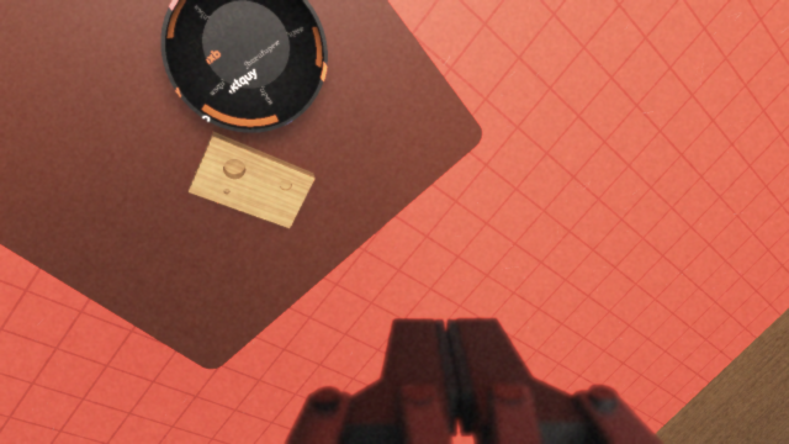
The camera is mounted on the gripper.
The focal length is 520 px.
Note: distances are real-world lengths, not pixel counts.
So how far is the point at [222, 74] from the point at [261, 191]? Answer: 3.9 in
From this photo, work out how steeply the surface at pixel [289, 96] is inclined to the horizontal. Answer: 59°
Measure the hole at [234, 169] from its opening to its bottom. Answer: 0.5 in
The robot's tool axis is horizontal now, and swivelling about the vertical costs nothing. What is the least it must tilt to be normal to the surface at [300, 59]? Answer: 37°
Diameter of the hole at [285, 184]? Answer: 0.4 in
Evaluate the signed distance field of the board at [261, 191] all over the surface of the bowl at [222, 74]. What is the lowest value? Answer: 1.1 in
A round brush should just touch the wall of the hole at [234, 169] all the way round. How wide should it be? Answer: 0.7 in
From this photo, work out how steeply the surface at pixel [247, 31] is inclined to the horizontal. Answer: 0°
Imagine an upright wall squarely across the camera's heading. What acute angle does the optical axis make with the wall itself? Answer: 31°
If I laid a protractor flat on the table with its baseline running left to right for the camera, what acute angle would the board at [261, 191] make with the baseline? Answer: 30°
